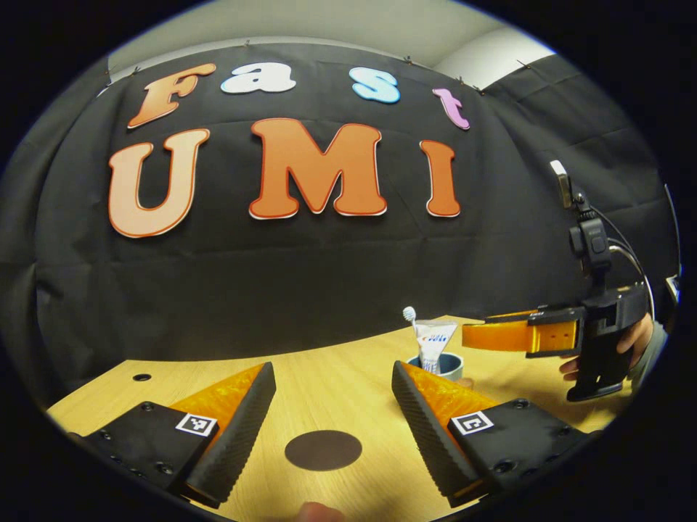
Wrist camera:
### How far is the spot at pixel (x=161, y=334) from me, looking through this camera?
46.1 centimeters

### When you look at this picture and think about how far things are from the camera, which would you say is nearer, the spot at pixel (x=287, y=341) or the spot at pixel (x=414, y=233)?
the spot at pixel (x=287, y=341)

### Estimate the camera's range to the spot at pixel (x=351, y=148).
61.8 centimeters

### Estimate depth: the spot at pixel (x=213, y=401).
7.8 centimeters

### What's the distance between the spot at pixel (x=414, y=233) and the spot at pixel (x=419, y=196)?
14.6 centimeters

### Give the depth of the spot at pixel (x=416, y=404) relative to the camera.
8.9 centimeters

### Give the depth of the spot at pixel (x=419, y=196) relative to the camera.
71.6 centimeters

